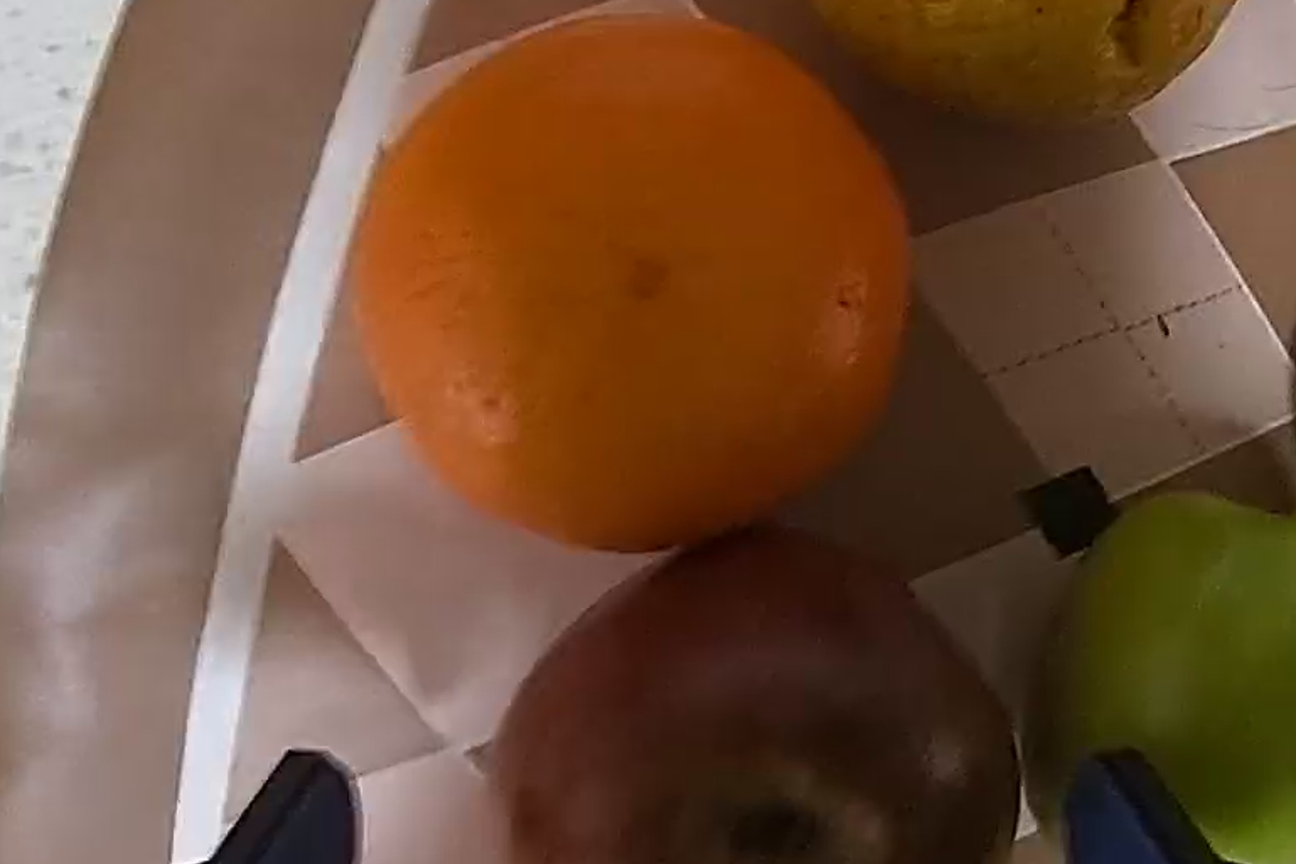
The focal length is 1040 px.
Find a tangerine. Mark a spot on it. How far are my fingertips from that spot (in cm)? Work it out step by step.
Where the fingertips would meet: at (706, 743), depth ≈ 13.1 cm
Tangerine: at (629, 255), depth ≈ 9.7 cm
Forward = object depth − fingertip depth = 9.7 − 13.1 = -3.4 cm
Right of the fingertips ≈ -0.7 cm
Down from the fingertips ≈ -5.6 cm
Distance = √(forward² + right² + down²) = √((-3.4)² + (-0.7)² + (-5.6)²) = 6.6 cm
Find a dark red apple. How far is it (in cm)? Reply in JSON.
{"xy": [750, 772], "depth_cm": 9.9}
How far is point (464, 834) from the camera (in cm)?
14.8
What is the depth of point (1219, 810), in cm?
11.1
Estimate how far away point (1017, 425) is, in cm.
15.1
